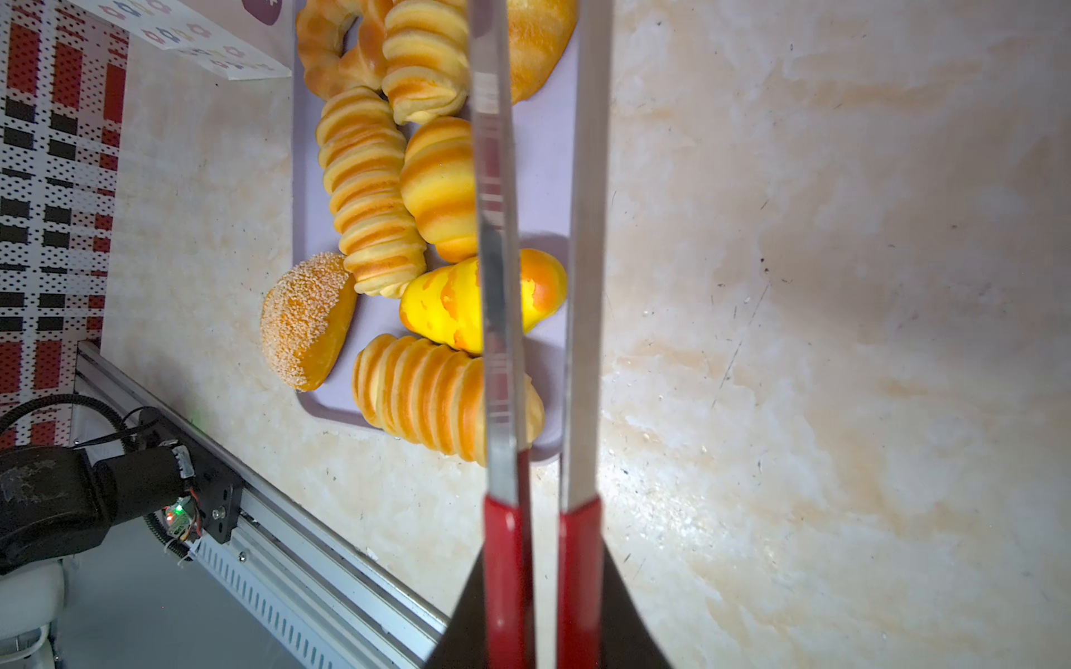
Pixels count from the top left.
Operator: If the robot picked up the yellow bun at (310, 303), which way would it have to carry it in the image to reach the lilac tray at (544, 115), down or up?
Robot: Up.
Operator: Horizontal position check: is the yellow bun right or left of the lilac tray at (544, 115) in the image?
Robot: Left.
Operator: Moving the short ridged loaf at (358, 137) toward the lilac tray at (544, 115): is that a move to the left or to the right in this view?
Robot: Right.
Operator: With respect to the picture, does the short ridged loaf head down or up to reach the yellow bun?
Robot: Down.
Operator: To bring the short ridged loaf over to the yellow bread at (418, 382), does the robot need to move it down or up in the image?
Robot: Down.
